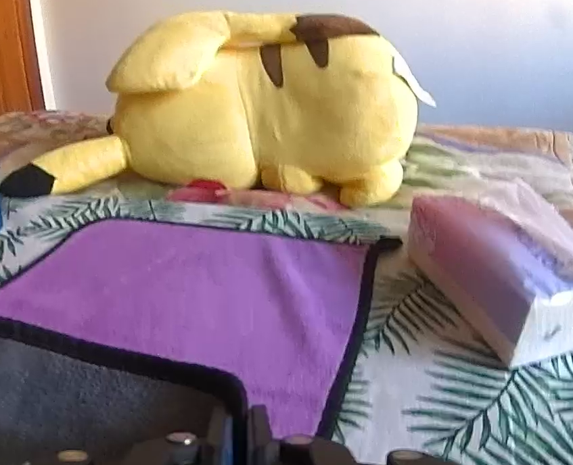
The actual distance between the spot at (15, 224) and the spot at (274, 30) is close to 14.7 inches.
For the spot at (486, 104) versus the spot at (15, 224), the deeper object is the spot at (486, 104).
Going straight from the spot at (180, 116) to the spot at (486, 104) covers 47.2 inches.
From where the picture was taken, the spot at (180, 116) is about 22.7 inches away.
The spot at (268, 278) appears at a camera distance of 15.0 inches.
From the spot at (268, 278) to the spot at (36, 30) it is 72.1 inches.
From where the picture was taken, the spot at (59, 170) is about 22.4 inches away.
In terms of distance to the camera, between the spot at (274, 30) and the spot at (36, 30) the larger belongs to the spot at (36, 30).
